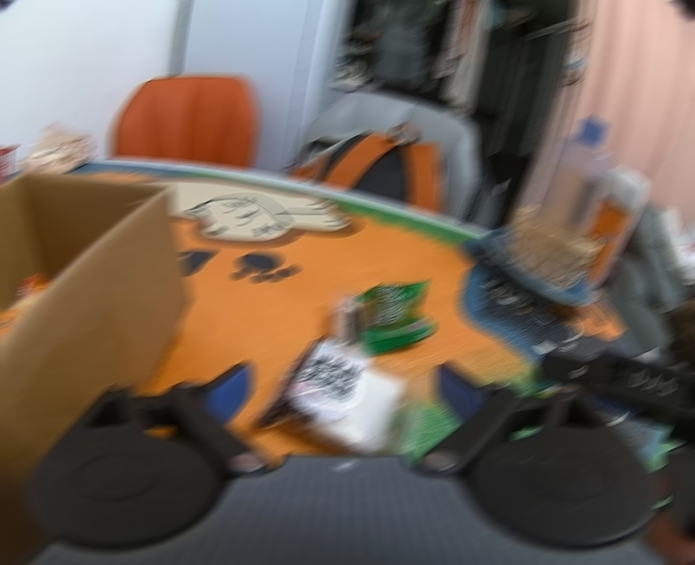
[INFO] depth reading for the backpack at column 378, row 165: 0.689 m
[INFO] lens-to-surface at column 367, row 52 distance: 2.347 m
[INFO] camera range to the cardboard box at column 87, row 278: 0.089 m
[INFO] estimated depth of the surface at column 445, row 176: 0.706 m
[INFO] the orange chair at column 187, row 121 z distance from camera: 0.845 m
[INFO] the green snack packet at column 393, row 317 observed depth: 0.215 m
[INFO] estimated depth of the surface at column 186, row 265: 0.258 m
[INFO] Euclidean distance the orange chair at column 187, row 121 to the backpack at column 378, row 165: 0.651 m
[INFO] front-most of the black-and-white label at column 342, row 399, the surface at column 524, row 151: the black-and-white label at column 342, row 399
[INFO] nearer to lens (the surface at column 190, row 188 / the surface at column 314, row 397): the surface at column 314, row 397
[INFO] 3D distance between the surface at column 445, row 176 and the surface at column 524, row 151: 1.927 m
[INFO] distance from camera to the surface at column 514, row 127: 2.304 m
